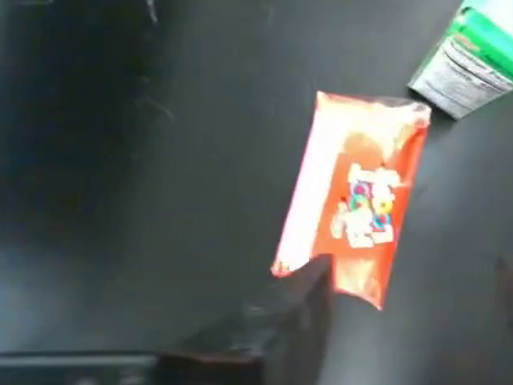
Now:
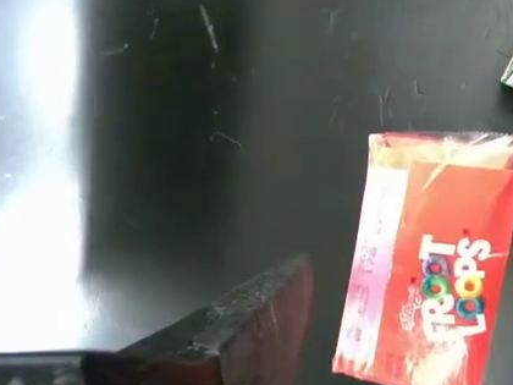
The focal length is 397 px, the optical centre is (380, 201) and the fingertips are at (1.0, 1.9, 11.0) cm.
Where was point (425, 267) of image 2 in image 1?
[352, 188]
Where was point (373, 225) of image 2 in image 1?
[317, 154]
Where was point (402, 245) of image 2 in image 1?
[337, 170]
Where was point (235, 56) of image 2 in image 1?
[169, 29]
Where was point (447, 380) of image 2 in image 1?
[361, 277]
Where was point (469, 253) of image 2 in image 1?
[385, 181]
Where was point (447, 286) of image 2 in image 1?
[367, 203]
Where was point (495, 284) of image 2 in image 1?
[401, 206]
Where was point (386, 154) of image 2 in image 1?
[330, 107]
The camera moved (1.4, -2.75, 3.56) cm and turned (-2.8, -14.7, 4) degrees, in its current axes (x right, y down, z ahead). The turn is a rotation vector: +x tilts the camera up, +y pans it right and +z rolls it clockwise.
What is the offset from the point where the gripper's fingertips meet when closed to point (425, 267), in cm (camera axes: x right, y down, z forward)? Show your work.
Same point in image 1: (352, 188)
Lens distortion: small
Without the rotation = (352, 188) rotated by (2.8, 14.7, -4) degrees = (453, 167)
Shift in y = 167 - 267 = -100 px
Pixels from centre = 167 - 201 = -34 px
Depth = (focal length × move down - pixels from centre × move ahead) / shift = (397 × (-2.75) - (-34) × 3.56) / (-100) = (-1091.75 - (-121.04)) / (-100) = -970.71 / (-100) = 9.7 cm
Right of the camera = (x - centre x) × depth / focal length = (425 - 380) × 9.7 / 397 = 1.1 cm
Down from the camera = (y - centre y) × depth / focal length = (267 - 201) × 9.7 / 397 = 1.6 cm
Offset = (right, down, depth) - fingertips = (1.1, 1.6, 9.7) - (1.0, 1.9, 11.0) = (0.1, -0.3, -1.3) cm
Would closing now pinch that exact spot? yes
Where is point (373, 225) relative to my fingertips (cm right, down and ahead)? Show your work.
Same point in image 1: (317, 154)
Lens distortion: small
Without the rotation = (317, 154) rotated by (2.8, 14.7, -4) degrees = (416, 136)
Shift in y = 136 - 225 = -89 px
Pixels from centre = 136 - 201 = -65 px
Depth = (focal length × move down - pixels from centre × move ahead) / shift = (397 × (-2.75) - (-65) × 3.56) / (-89) = (-1091.75 - (-231.4)) / (-89) = -860.35 / (-89) = 9.7 cm
Right of the camera = (x - centre x) × depth / focal length = (373 - 380) × 9.7 / 397 = -0.2 cm
Down from the camera = (y - centre y) × depth / focal length = (225 - 201) × 9.7 / 397 = 0.6 cm
Offset = (right, down, depth) - fingertips = (-0.2, 0.6, 9.7) - (1.0, 1.9, 11.0) = (-1.2, -1.3, -1.3) cm
Would closing now pinch that exact spot? maybe
